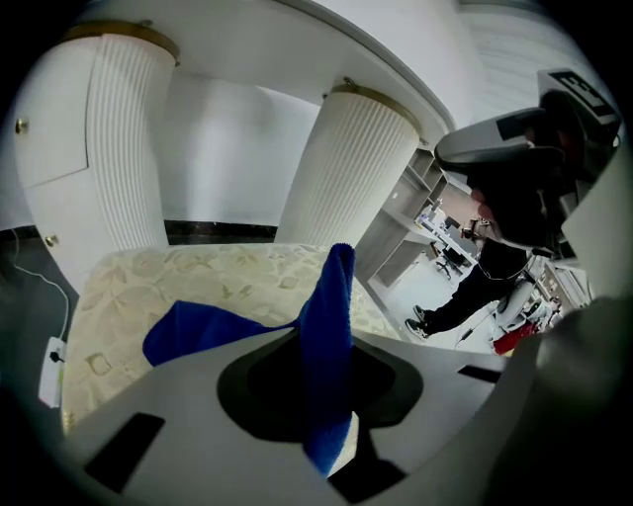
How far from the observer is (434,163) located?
0.971 metres

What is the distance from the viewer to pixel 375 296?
91.5 centimetres

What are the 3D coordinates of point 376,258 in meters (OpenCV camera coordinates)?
(0.426, 0.030, 1.008)

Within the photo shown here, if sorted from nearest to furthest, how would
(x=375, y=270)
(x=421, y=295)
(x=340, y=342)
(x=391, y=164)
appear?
(x=340, y=342), (x=391, y=164), (x=375, y=270), (x=421, y=295)

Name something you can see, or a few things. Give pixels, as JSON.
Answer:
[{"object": "seat", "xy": [198, 278]}, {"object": "person", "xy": [496, 267]}, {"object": "cloth", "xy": [334, 286]}]

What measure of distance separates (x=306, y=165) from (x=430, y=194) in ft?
5.049

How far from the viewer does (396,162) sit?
11.87 inches

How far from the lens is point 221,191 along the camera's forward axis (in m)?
0.612

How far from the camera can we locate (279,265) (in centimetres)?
17.0

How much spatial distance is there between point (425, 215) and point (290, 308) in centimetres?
159.4

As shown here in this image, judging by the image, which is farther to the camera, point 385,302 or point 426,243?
point 385,302

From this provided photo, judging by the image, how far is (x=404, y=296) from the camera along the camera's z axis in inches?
62.94

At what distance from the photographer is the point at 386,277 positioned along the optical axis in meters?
1.556

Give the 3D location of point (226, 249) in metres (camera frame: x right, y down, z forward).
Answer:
(-0.103, -0.005, 0.157)

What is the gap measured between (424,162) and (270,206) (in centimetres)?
118.8

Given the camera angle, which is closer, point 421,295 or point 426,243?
point 426,243

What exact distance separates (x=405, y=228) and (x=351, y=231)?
0.610 m

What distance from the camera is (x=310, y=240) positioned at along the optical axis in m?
0.434
